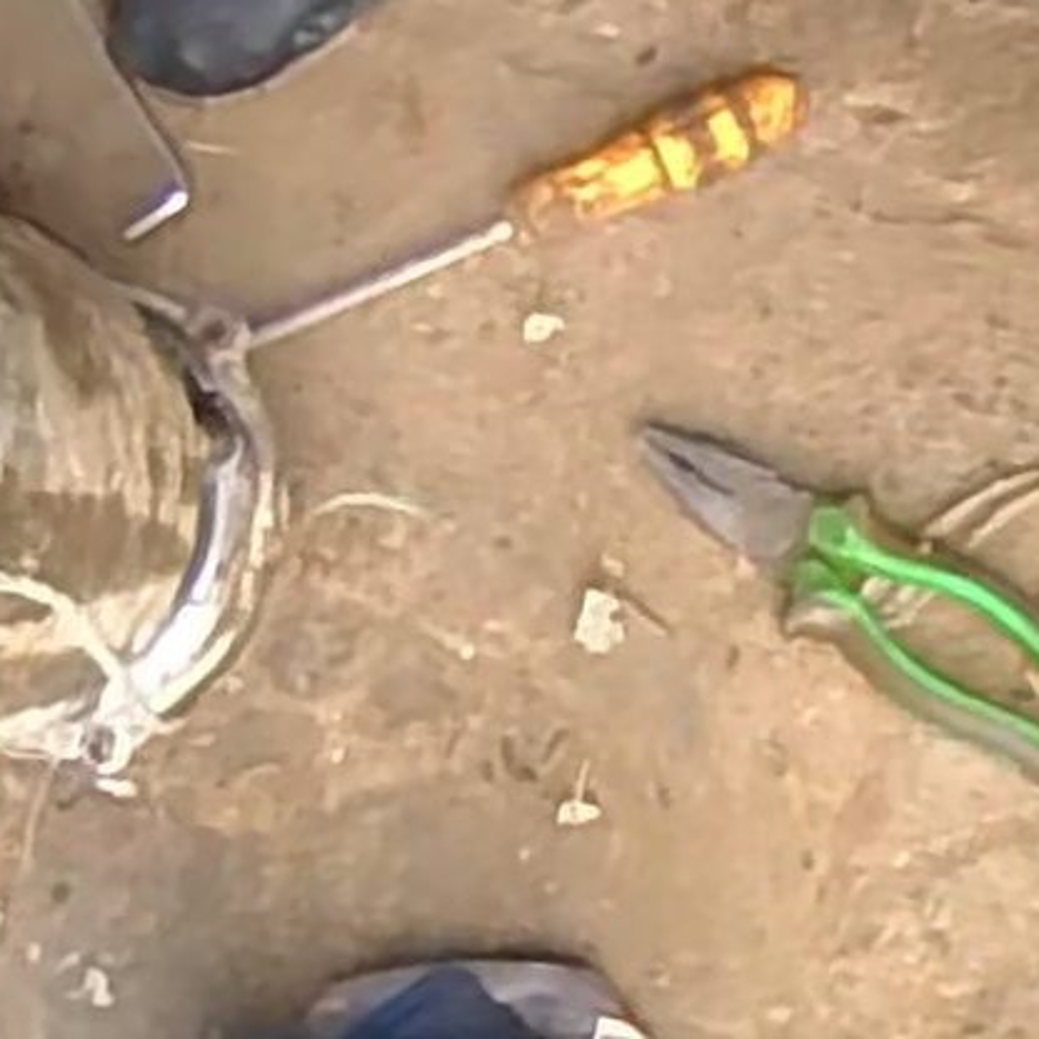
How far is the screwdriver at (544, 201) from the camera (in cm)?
67.7
